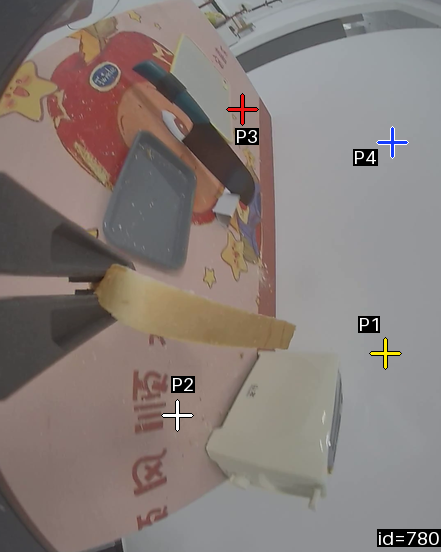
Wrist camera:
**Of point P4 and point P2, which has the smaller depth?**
Point P2, I think.

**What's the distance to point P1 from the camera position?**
The depth is 33.0 centimetres.

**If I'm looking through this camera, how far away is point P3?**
It's 53.9 centimetres away.

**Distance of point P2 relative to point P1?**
It comes to 39.7 centimetres.

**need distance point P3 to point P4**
Somewhere around 46.3 centimetres.

